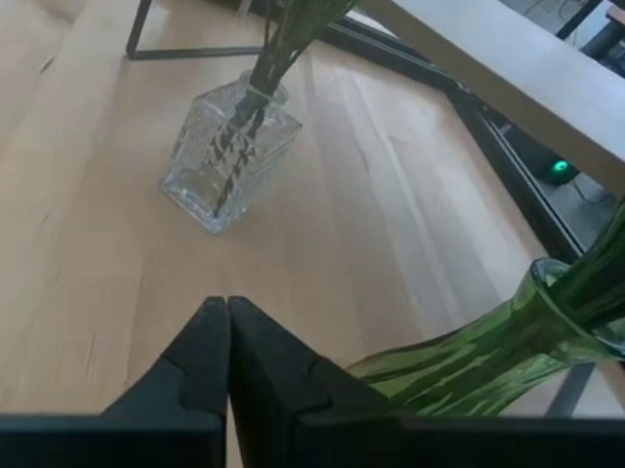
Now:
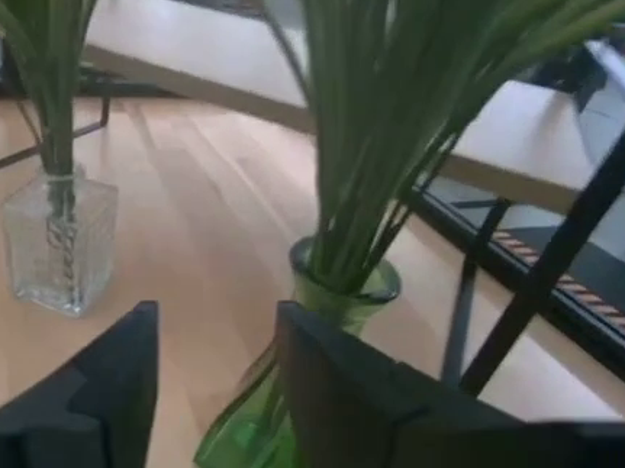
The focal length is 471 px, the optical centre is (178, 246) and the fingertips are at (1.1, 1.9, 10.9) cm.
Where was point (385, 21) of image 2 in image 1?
out of view
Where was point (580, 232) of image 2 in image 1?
out of view
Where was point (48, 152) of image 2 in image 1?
[266, 67]
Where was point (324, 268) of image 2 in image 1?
[575, 301]
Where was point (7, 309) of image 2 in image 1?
[152, 199]
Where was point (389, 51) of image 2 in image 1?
out of view
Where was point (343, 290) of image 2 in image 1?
[581, 325]
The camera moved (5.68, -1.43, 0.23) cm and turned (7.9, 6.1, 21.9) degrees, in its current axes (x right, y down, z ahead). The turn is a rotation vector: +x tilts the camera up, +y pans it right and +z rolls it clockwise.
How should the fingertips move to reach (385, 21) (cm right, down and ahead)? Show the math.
In image 1: out of view, so can't triangulate
Depth by eye ≈ 10.9 cm
Right of the camera = (x − centre x) × depth / focal length = (385 − 178) × 10.9 / 471 = 4.8 cm
Down from the camera = (y − centre y) × depth / focal length = (21 − 246) × 10.9 / 471 = -5.2 cm
Offset = (right, down, depth) − fingertips = (4.8, -5.2, 10.9) − (1.1, 1.9, 10.9) = (3.7, -7.1, 0.0) cm
Is that point where the fingertips would close? no
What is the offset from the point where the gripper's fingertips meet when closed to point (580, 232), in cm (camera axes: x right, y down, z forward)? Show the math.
In image 1: out of view, so can't triangulate
Depth by eye ≈ 18.1 cm
Right of the camera ≈ 15.7 cm
Down from the camera ≈ -0.6 cm
Offset = (right, down, depth) − fingertips = (15.7, -0.6, 18.1) − (1.1, 1.9, 10.9) = (14.6, -2.5, 7.2) cm
Is that point where the fingertips would close? no
